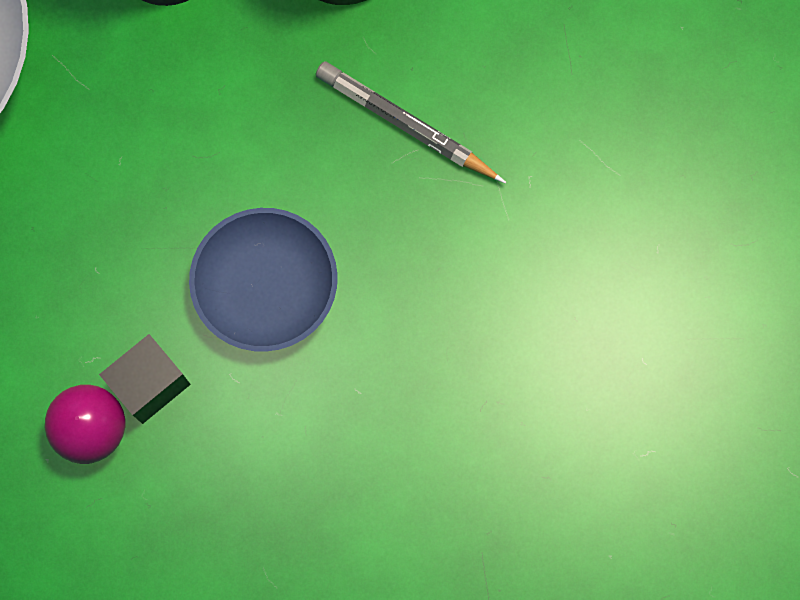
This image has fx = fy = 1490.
What's the camera depth reading for the bowl at column 263, row 279 (metres)?
Answer:
0.839 meters
Work out how far the pencil at column 403, row 119 is from the camera's viewpoint. Report lengths in metres.
Answer:
0.855 meters
Camera-to-ball at column 84, row 424 range (metres)?
Answer:
0.781 meters
How far off is the block at column 145, row 379 from whoever took this picture (metres)?
Answer:
0.796 meters
How far would I have to move to get from the ball at column 84, row 424 to the block at column 145, row 379 in a straight line (metres)?
Answer:
0.040 meters
If I'm looking through this camera, how far away is point column 375, row 368 (metres)?
Answer:
0.831 meters
Depth to point column 272, row 321, please. Report lengths in metres.
Answer:
0.833 meters
